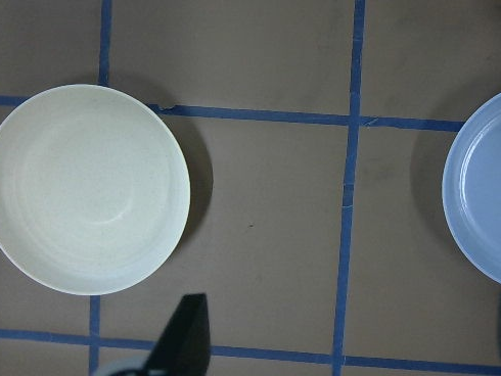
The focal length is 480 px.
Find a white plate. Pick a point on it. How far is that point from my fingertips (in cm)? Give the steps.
Where the fingertips would meet: at (349, 301), depth: about 16.0 cm
White plate: at (89, 184), depth: about 46.7 cm
Forward = object depth - fingertip depth = 46.7 - 16.0 = 30.7 cm
Right of the fingertips: about -23.4 cm
Down from the fingertips: about -0.5 cm
Total distance = sqrt(forward^2 + right^2 + down^2) = sqrt(30.7^2 + (-23.4)^2 + (-0.5)^2) = 38.6 cm
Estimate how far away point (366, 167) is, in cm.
46.5
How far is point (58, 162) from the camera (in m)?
0.47
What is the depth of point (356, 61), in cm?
45.9
